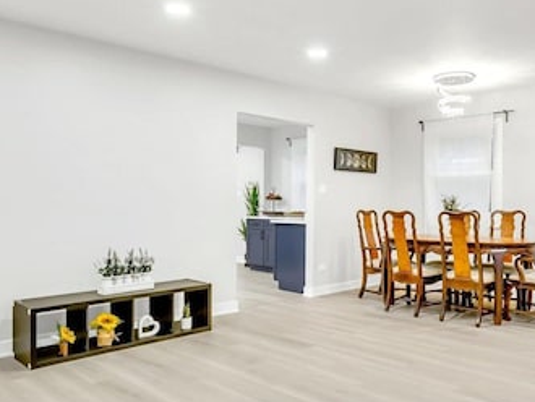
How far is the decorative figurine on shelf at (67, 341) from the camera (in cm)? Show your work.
Endpoints: (64, 324), (65, 357)
Actual size ≈ 24.2 cm
Apparent size = √((65 − 64)² + (357 − 324)²) = 33 px
Focal length ≈ 490 px
Distance = focal length × actual size ÷ apparent size = 490 × 24.2 ÷ 33 = 359.3 cm
